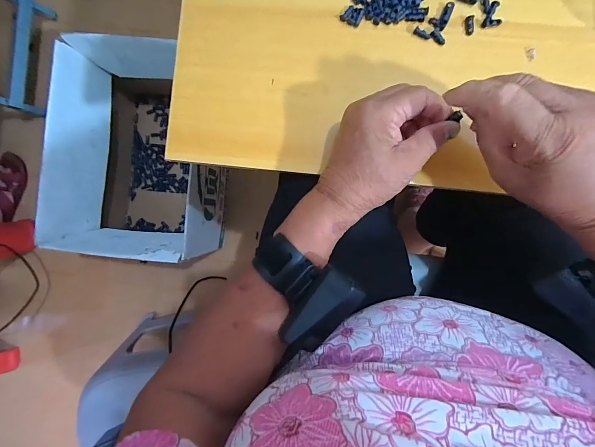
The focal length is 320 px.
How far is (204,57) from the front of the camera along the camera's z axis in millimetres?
319

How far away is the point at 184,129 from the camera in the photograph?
1.055 ft

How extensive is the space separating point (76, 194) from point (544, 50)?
761mm

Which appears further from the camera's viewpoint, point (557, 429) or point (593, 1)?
point (593, 1)

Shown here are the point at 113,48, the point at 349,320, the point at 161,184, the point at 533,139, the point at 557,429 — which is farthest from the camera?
the point at 161,184

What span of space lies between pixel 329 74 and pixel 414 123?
100 millimetres

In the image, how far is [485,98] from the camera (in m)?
0.210

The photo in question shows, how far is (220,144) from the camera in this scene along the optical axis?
320 millimetres

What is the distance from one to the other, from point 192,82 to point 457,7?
0.879ft

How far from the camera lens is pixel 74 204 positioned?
0.631 meters

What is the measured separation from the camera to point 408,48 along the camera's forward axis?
31.5 centimetres

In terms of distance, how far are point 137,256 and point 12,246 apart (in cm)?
50.6

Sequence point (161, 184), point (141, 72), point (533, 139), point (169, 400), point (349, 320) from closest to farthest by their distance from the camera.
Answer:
1. point (533, 139)
2. point (169, 400)
3. point (349, 320)
4. point (141, 72)
5. point (161, 184)

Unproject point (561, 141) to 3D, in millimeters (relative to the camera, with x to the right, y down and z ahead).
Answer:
(155, -49, 195)

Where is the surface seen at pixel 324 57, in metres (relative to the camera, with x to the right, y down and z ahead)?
(0.026, -0.168, 0.320)

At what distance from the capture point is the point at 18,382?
1.222 m

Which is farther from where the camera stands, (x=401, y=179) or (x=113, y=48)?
(x=113, y=48)

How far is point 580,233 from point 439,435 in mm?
172

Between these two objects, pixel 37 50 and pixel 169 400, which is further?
pixel 37 50

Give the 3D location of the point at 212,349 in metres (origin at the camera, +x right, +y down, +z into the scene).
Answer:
(-0.067, 0.098, 0.252)

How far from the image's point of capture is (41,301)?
845 millimetres

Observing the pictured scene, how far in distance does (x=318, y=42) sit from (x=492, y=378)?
321mm

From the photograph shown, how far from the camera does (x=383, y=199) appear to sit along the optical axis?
0.884 feet
